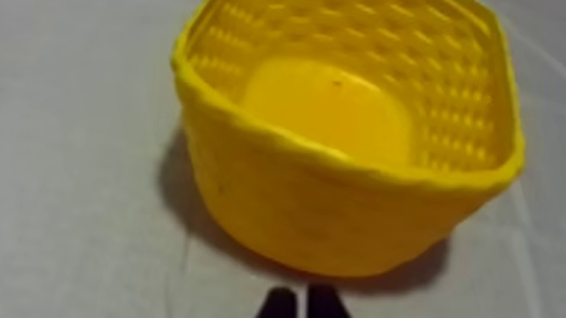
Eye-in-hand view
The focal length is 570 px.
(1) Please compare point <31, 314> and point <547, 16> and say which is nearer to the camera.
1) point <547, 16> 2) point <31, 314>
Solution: 2) point <31, 314>
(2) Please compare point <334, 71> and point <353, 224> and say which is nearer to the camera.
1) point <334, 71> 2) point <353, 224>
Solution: 2) point <353, 224>
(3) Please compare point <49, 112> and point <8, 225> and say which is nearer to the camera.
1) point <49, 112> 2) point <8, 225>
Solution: 2) point <8, 225>
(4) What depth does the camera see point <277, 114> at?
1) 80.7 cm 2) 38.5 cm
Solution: 2) 38.5 cm
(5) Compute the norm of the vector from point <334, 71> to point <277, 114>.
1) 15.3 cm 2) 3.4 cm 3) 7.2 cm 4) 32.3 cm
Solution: 3) 7.2 cm
